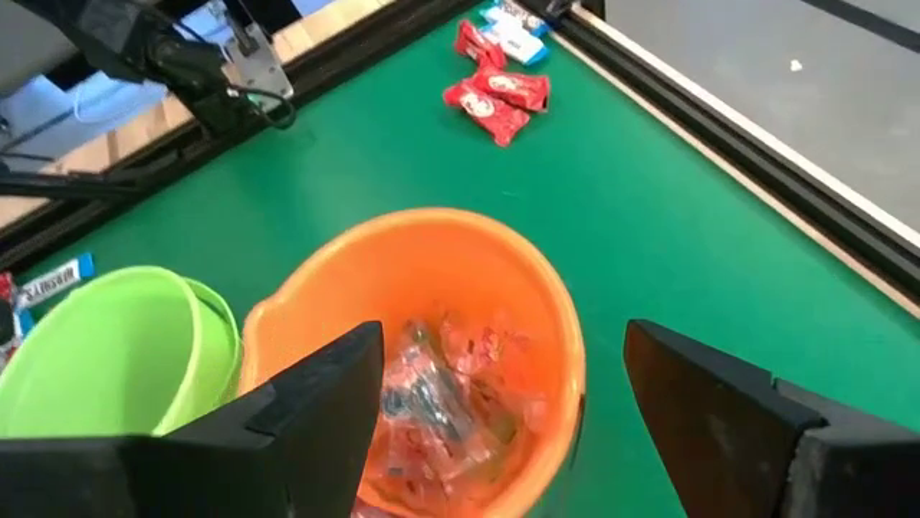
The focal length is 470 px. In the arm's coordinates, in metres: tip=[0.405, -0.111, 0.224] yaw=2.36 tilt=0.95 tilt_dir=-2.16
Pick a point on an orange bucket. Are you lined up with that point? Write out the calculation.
Orange bucket: pixel (423, 259)
Where the gripper would land if lowered straight down: (554, 429)
Gap right in the picture: about -0.069 m
Gap up in the picture: about 0.104 m
Picture right, in the arm's axes = (cos(yaw), sin(yaw)) = (cos(2.36), sin(2.36)) = (-0.710, 0.704)
Picture up, in the arm's axes = (-sin(yaw), cos(yaw)) = (-0.704, -0.710)
Move = gap right * picture right + gap up * picture up = -0.069 * (-0.710, 0.704) + 0.104 * (-0.704, -0.710) = (-0.024, -0.122) m
Goal = tip + move = (0.405, -0.111) + (-0.024, -0.122) = (0.381, -0.233) m
Length of the move = sqrt((-0.024)^2 + (-0.122)^2) = 0.124 m
Lined up (within 0.02 m)? 0.124 >= 0.02, so no
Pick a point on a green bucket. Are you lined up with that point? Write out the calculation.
Green bucket: pixel (122, 369)
Where the gripper would land if lowered straight down: (554, 429)
Gap right in the picture: about -0.326 m
Gap up in the picture: about 0.074 m
Picture right, in the arm's axes = (cos(yaw), sin(yaw)) = (cos(2.36), sin(2.36)) = (-0.710, 0.704)
Picture up, in the arm's axes = (-sin(yaw), cos(yaw)) = (-0.704, -0.710)
Move = gap right * picture right + gap up * picture up = -0.326 * (-0.710, 0.704) + 0.074 * (-0.704, -0.710) = (0.179, -0.282) m
Goal = tip + move = (0.405, -0.111) + (0.179, -0.282) = (0.584, -0.393) m
Length of the move = sqrt(0.179^2 + (-0.282)^2) = 0.334 m
Lined up (within 0.02 m)? 0.334 >= 0.02, so no
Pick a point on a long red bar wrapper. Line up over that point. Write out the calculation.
Long red bar wrapper: pixel (499, 117)
Where the gripper would land if lowered straight down: (554, 429)
Gap right in the picture: about -0.036 m
Gap up in the picture: about 0.314 m
Picture right, in the arm's axes = (cos(yaw), sin(yaw)) = (cos(2.36), sin(2.36)) = (-0.710, 0.704)
Picture up, in the arm's axes = (-sin(yaw), cos(yaw)) = (-0.704, -0.710)
Move = gap right * picture right + gap up * picture up = -0.036 * (-0.710, 0.704) + 0.314 * (-0.704, -0.710) = (-0.195, -0.248) m
Goal = tip + move = (0.405, -0.111) + (-0.195, -0.248) = (0.210, -0.359) m
Length of the move = sqrt((-0.195)^2 + (-0.248)^2) = 0.315 m
Lined up before moving (within 0.02 m)? 0.315 >= 0.02, so no
